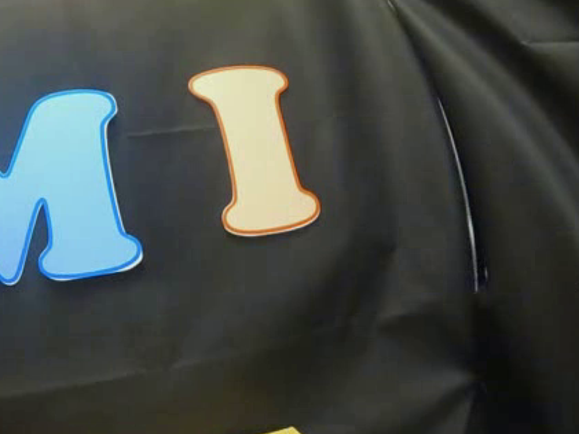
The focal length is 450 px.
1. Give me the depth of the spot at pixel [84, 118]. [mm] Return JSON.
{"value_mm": 513}
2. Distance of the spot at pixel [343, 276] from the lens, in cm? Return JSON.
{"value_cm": 69.7}
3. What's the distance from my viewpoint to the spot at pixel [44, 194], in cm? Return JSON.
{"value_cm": 47.4}
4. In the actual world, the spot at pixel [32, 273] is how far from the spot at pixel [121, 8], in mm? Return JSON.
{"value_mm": 465}
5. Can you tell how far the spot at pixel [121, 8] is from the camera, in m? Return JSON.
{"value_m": 0.572}
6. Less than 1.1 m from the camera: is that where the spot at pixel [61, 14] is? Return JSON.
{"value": true}
